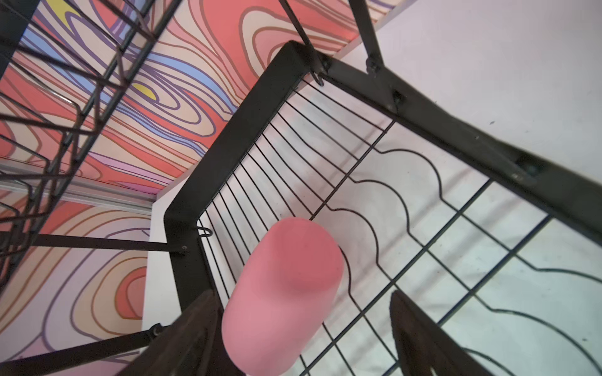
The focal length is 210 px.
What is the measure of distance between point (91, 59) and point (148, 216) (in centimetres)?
35.4

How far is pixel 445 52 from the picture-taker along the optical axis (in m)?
0.22

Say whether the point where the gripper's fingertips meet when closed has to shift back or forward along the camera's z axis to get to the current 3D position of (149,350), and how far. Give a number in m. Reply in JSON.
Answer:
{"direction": "back", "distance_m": 0.032}

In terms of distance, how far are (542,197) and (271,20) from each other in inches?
12.48

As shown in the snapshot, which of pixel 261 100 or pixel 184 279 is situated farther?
pixel 261 100

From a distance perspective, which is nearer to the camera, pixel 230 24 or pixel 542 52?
pixel 542 52

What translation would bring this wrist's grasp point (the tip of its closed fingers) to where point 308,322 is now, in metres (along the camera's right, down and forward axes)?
(0.005, 0.037, 0.050)

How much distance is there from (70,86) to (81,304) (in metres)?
0.34

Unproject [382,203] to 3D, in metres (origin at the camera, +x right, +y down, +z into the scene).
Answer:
(0.072, 0.016, 0.189)

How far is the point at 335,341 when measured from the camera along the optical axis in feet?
0.58

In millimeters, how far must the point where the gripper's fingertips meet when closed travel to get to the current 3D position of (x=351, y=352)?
116

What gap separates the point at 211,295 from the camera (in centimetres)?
9.1

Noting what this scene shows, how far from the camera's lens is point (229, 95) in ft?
1.14

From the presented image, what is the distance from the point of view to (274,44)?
30.0 cm

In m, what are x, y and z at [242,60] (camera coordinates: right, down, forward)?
(-0.089, -0.170, 0.308)

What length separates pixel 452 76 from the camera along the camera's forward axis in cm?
21.0

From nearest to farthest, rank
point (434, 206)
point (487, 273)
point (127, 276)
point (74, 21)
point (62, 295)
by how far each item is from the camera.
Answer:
point (487, 273) < point (434, 206) < point (74, 21) < point (62, 295) < point (127, 276)

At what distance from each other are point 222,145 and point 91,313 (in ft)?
1.27

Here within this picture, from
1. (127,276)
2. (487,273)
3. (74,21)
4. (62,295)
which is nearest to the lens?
(487,273)

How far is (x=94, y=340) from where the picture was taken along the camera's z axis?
1.200ft

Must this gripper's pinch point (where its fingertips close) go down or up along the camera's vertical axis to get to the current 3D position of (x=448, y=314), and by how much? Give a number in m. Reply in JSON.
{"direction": "down", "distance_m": 0.033}

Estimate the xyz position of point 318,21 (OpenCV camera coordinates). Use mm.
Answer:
(22, -209, 288)

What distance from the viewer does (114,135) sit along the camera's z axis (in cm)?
36.3

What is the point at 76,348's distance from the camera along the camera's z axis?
147 mm

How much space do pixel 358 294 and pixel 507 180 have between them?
134 mm

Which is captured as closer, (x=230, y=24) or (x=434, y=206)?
(x=434, y=206)

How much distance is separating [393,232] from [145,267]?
21.20 inches
